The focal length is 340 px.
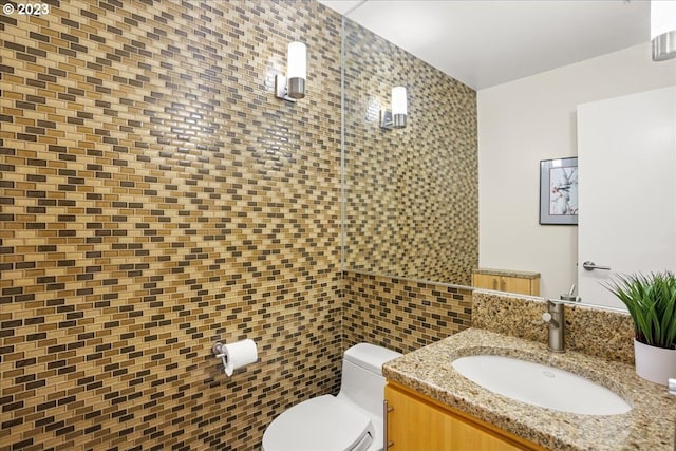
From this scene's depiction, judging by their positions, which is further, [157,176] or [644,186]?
[157,176]

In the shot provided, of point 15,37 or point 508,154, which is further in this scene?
point 508,154

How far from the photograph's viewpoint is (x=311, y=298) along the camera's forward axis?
1.81 metres

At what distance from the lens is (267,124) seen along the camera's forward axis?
163 centimetres

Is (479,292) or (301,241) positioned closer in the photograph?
(479,292)

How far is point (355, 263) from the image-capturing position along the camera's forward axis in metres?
1.95

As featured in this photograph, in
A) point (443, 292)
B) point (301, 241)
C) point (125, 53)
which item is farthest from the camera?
point (301, 241)

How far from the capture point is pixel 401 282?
65.6 inches

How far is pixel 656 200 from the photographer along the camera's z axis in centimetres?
104

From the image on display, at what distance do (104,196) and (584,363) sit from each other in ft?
5.49

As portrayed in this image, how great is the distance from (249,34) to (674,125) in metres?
1.63

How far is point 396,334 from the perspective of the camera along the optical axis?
169cm

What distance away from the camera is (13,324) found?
3.39ft

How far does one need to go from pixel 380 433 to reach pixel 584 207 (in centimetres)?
123

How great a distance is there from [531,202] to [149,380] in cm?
161

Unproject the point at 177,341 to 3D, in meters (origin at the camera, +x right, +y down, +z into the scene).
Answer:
(-0.63, 0.46, 1.34)

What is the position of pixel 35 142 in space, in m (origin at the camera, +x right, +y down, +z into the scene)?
(-0.95, -0.26, 1.07)

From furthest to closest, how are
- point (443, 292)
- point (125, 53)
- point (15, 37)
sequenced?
point (443, 292)
point (125, 53)
point (15, 37)

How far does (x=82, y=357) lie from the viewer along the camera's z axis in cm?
114

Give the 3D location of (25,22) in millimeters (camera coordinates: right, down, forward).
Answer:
(-971, -631, 1054)

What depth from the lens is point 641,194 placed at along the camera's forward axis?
1071 mm

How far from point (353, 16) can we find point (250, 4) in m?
0.64

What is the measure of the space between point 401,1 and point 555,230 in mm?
1338
